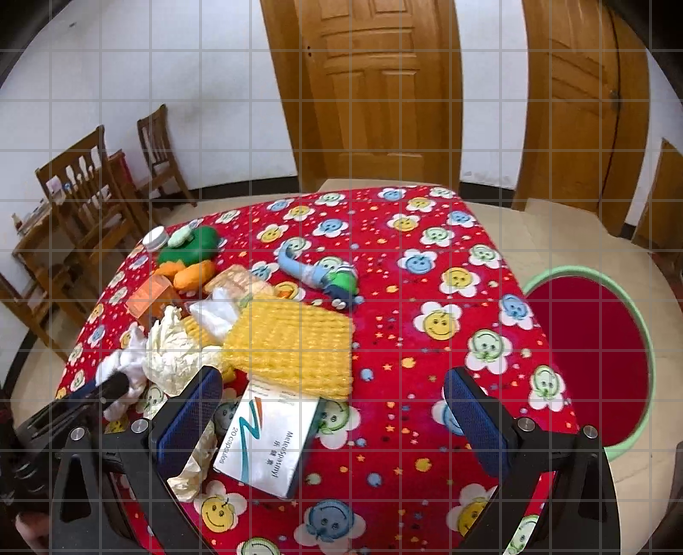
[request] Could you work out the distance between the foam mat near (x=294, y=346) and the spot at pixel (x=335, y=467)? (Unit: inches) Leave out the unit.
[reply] 3.1
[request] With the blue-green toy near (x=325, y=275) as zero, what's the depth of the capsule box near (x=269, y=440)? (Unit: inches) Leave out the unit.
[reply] -3.7
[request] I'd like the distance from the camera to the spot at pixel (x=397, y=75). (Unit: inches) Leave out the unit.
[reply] 42.4
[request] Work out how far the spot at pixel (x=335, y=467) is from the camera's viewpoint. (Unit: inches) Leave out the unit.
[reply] 5.3
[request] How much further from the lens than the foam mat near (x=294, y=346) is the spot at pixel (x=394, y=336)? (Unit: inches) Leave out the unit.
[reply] 1.7
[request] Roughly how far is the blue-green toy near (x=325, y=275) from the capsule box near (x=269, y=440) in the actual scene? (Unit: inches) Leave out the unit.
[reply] 5.5
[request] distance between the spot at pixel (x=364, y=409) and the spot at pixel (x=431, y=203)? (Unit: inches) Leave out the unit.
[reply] 10.8
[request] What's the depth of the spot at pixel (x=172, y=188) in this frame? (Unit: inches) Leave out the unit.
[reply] 71.1
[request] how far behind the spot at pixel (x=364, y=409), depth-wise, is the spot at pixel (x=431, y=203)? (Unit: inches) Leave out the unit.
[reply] 6.4
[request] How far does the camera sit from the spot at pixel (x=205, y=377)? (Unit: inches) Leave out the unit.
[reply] 3.7
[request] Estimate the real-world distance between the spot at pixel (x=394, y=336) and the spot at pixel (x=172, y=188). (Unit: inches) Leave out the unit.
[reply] 92.2
